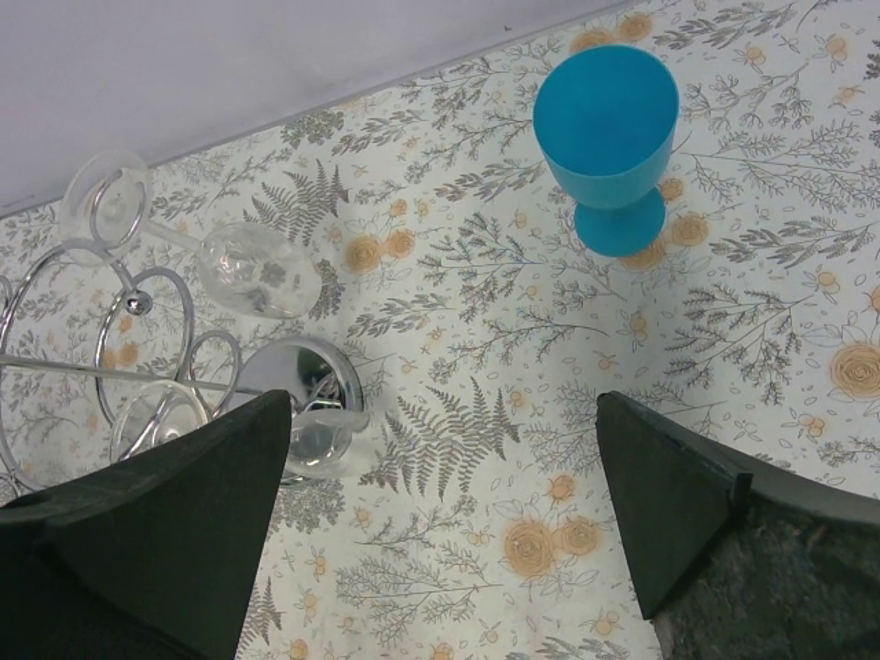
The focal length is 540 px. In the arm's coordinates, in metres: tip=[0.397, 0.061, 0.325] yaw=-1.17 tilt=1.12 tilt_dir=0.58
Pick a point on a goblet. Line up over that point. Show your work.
Goblet: pixel (607, 106)
Spot straight below the gripper: (579, 438)
Offset right in the picture ≈ 0.044 m
Offset up in the picture ≈ 0.199 m
Picture right, in the arm's axes = (cos(yaw), sin(yaw)) = (cos(-1.17), sin(-1.17)) = (0.390, -0.921)
Picture up, in the arm's axes = (-sin(yaw), cos(yaw)) = (0.921, 0.390)
Move = offset right × picture right + offset up × picture up = 0.044 × (0.390, -0.921) + 0.199 × (0.921, 0.390) = (0.200, 0.037) m
Goal = tip + move = (0.397, 0.061) + (0.200, 0.037) = (0.597, 0.098) m
Distance to move = √(0.200² + 0.037²) = 0.203 m
Already lined up (within 0.02 m)? 0.203 ≥ 0.02, so no
